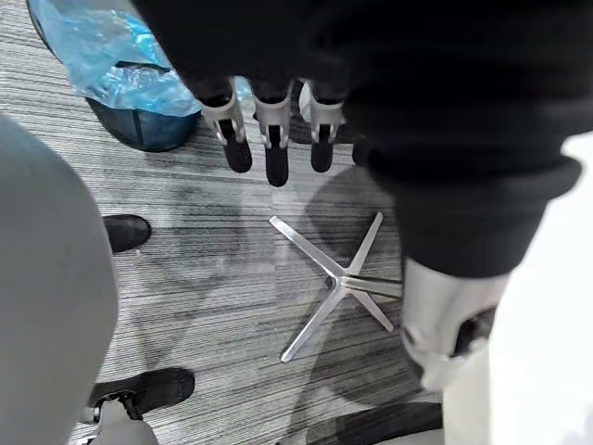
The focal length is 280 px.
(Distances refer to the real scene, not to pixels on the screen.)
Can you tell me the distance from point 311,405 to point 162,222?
0.540 metres

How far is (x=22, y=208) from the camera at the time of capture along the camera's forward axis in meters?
0.112

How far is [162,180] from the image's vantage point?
549 millimetres

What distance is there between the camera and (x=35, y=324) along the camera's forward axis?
0.363 feet

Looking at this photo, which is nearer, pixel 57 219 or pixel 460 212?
pixel 460 212

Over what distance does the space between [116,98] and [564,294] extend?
0.405 metres

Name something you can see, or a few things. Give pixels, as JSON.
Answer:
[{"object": "blue bag", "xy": [121, 69]}]

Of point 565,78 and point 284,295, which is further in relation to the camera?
point 284,295

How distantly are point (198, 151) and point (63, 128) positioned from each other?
0.220 m

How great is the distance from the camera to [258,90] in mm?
124

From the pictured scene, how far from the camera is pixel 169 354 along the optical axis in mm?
540

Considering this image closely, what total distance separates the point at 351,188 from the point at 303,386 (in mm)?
512

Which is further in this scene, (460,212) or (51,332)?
(51,332)

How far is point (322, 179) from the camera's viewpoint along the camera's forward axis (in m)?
0.727

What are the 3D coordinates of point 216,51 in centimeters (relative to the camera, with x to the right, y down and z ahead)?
(-2.0, -3.9, 6.2)

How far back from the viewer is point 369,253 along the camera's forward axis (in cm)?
78.0

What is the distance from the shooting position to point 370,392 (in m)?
0.759

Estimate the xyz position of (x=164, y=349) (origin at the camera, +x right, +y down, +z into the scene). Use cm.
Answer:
(-27.0, 22.6, 53.7)
